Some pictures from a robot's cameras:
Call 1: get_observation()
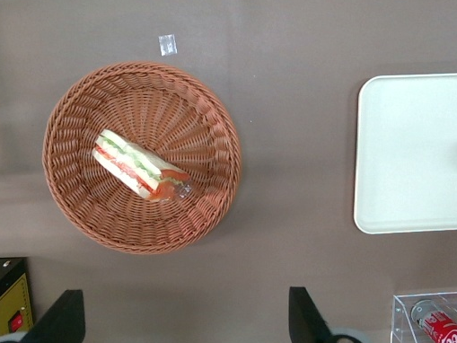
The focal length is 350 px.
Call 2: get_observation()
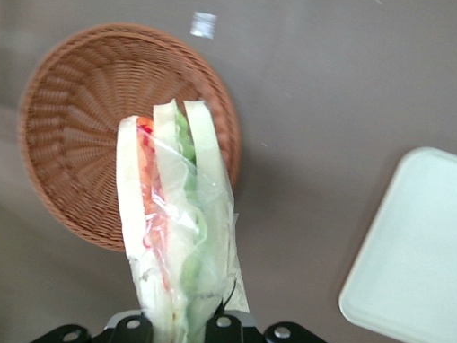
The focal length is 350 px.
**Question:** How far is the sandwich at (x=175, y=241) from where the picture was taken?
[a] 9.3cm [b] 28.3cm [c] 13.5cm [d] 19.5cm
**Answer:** [c]

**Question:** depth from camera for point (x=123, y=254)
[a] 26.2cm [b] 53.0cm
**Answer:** [b]

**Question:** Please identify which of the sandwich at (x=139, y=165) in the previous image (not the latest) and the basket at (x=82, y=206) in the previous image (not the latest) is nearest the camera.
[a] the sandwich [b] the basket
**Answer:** [a]

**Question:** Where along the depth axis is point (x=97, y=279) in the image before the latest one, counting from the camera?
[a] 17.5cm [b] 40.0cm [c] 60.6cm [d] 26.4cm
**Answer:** [c]

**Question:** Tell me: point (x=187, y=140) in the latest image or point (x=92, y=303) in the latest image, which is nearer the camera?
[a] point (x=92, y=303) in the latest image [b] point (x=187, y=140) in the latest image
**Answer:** [b]

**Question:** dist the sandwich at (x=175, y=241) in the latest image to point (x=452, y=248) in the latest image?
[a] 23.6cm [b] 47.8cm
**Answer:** [b]

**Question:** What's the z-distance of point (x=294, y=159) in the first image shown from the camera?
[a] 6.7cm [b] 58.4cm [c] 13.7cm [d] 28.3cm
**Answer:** [b]

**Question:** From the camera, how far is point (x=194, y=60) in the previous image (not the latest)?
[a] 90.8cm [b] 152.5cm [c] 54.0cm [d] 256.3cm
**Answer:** [c]

